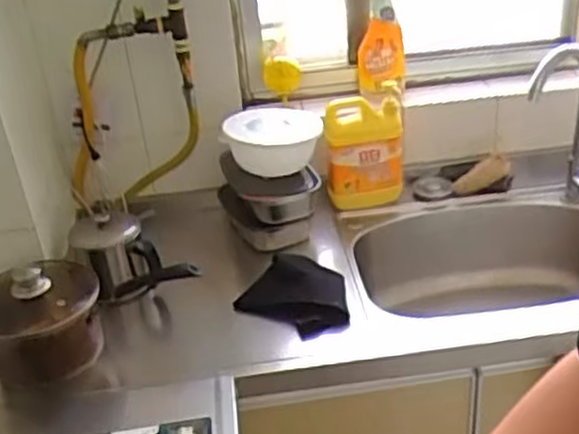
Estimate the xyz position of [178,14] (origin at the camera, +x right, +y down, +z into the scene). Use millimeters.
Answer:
(-195, -356, 1324)

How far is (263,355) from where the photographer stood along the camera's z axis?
50.94 inches

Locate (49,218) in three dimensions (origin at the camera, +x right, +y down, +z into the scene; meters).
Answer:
(-0.404, 0.003, 1.262)

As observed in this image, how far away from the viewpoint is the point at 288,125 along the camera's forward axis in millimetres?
1403

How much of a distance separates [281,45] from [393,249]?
0.583 meters

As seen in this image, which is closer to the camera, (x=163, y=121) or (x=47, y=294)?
(x=47, y=294)

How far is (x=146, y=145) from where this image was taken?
148.4 centimetres

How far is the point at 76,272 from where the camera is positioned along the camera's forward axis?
3.826 feet

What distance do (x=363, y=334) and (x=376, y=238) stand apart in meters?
0.374

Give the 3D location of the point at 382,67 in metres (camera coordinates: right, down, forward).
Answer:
(0.205, -0.328, 1.634)

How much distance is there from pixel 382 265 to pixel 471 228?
21.7 centimetres

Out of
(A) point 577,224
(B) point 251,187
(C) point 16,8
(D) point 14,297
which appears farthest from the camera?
(A) point 577,224

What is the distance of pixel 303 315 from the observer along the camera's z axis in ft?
3.985

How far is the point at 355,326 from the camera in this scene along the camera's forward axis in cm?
121.8

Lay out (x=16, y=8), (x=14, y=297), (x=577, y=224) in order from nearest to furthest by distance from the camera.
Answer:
(x=14, y=297) → (x=16, y=8) → (x=577, y=224)

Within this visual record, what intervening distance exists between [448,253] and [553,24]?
1.342m

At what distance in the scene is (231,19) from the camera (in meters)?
1.450

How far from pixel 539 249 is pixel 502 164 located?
20.7cm

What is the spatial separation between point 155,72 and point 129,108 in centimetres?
8.8

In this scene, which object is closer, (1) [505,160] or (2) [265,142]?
(2) [265,142]

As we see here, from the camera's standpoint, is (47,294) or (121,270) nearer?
(47,294)

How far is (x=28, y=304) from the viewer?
1.119m

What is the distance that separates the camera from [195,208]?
1.632 meters
